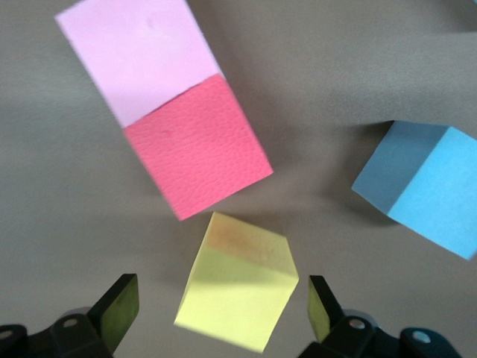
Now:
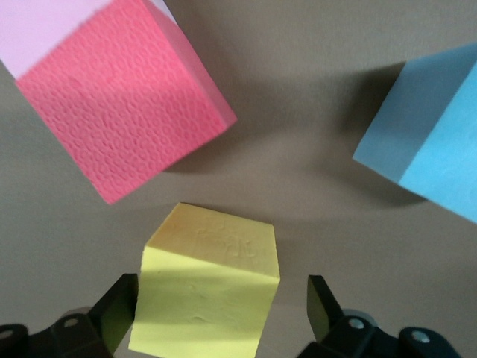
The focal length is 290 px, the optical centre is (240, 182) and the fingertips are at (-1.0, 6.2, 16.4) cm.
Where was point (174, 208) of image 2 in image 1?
[212, 216]
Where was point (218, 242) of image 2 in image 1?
[252, 248]
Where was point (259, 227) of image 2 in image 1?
[277, 238]
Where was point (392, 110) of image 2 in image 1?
[383, 157]
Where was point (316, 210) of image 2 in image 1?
[320, 226]
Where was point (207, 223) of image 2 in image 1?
[239, 231]
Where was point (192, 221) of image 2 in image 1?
[229, 229]
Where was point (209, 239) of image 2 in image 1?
[245, 244]
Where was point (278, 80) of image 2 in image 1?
[299, 128]
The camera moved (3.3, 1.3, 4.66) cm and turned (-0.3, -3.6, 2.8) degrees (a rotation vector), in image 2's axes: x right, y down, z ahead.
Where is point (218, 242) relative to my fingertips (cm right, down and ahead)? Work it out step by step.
Same point in image 1: (252, 248)
Lens distortion: small
Corrected for the turn = (252, 248) rotated by (0.3, 3.6, -2.8) degrees = (273, 246)
Shift in x = 273 - 218 = 55 px
Pixels from centre = 273 - 240 = 33 px
Depth = (focal length * move right - pixels from centre * move ahead) / shift = (290 * 3.3 - 33 * 4.66) / 55 = (957 - 153.78) / 55 = 803.22 / 55 = 14.6 cm
Right of the camera = (x - centre x) * depth / focal length = (218 - 240) * 14.6 / 290 = -1.1 cm
Down from the camera = (y - centre y) * depth / focal length = (242 - 182) * 14.6 / 290 = 3.0 cm
From the fingertips = (right, down, depth) - fingertips = (-1.1, 3.0, 14.6) - (-1.0, 6.2, 16.4) = (-0.1, -3.2, -1.8) cm
If I closed now, would that point be between the fingertips? no
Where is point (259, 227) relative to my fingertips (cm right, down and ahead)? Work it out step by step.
Same point in image 1: (277, 238)
Lens distortion: small
Corrected for the turn = (277, 238) rotated by (0.3, 3.6, -2.8) degrees = (298, 235)
Shift in x = 298 - 259 = 39 px
Pixels from centre = 298 - 240 = 58 px
Depth = (focal length * move right - pixels from centre * move ahead) / shift = (290 * 3.3 - 58 * 4.66) / 39 = (957 - 270.28) / 39 = 686.72 / 39 = 17.6 cm
Right of the camera = (x - centre x) * depth / focal length = (259 - 240) * 17.6 / 290 = 1.2 cm
Down from the camera = (y - centre y) * depth / focal length = (227 - 182) * 17.6 / 290 = 2.7 cm
From the fingertips = (right, down, depth) - fingertips = (1.2, 2.7, 17.6) - (-1.0, 6.2, 16.4) = (2.2, -3.5, 1.2) cm
If I closed now, would that point be between the fingertips? no
